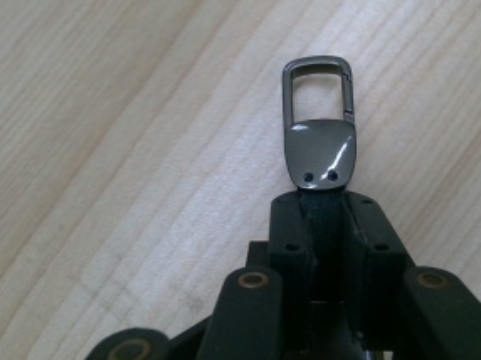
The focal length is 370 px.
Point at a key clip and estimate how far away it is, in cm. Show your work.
Position in the image: (320, 138)
Edges: (285, 124), (354, 121)
Size in the image = sqrt((354 - 285)^2 + (124 - 121)^2) = 69 px
Physical size ≈ 1.8 cm
Depth = focal length * physical size / size in the image = 370 * 1.8 / 69 = 9.7 cm
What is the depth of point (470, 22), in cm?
11.8
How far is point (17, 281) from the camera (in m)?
0.13
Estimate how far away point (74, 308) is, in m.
0.13
